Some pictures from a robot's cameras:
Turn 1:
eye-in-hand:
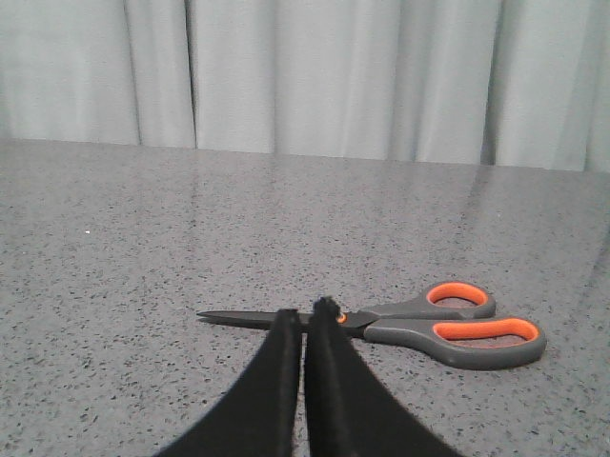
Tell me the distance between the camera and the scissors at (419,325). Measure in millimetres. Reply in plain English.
The scene depth at the scissors at (419,325) is 275 millimetres.
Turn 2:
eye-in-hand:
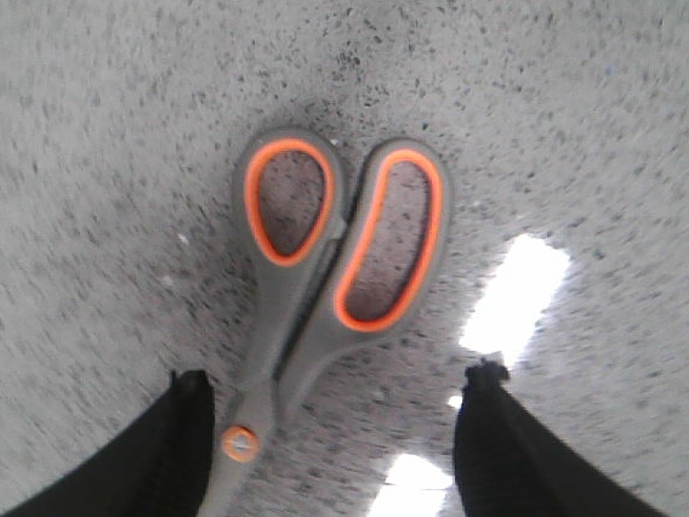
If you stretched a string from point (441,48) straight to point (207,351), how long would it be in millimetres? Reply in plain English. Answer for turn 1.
The distance separating point (441,48) and point (207,351) is roughly 502 millimetres.
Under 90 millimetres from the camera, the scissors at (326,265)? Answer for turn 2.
No
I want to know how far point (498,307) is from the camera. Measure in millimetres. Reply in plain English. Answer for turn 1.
From the lens, point (498,307) is about 322 millimetres away.
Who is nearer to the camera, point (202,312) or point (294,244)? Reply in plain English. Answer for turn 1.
Of the two, point (202,312) and point (294,244), the one nearest the camera is point (202,312).
